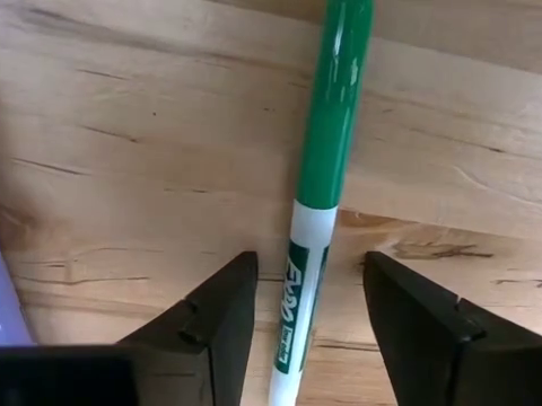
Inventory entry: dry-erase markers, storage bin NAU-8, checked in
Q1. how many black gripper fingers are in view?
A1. Two

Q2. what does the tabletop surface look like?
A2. It's light wood with visible grain and some darker streaks and knots.

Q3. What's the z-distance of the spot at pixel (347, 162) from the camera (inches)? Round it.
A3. 4 in

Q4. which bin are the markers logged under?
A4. Bin NAU-8

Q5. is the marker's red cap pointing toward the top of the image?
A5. The cap end does point toward the top, but it's green, not red.

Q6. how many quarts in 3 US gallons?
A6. 3 US gallons is 12 quarts.

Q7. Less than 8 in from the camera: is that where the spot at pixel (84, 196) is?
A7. yes

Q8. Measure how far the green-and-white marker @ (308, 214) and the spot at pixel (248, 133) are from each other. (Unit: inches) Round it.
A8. 1 in

